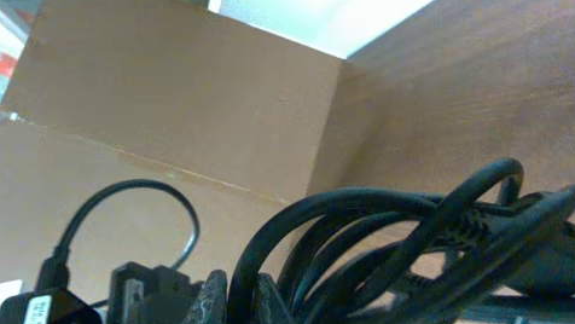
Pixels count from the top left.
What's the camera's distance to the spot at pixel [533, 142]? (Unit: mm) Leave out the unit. 423
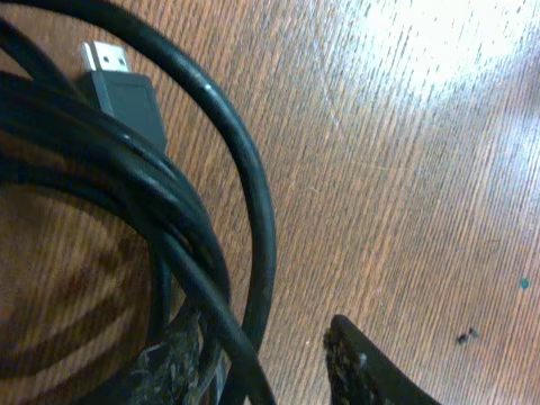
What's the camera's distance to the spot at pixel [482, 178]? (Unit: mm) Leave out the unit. 137
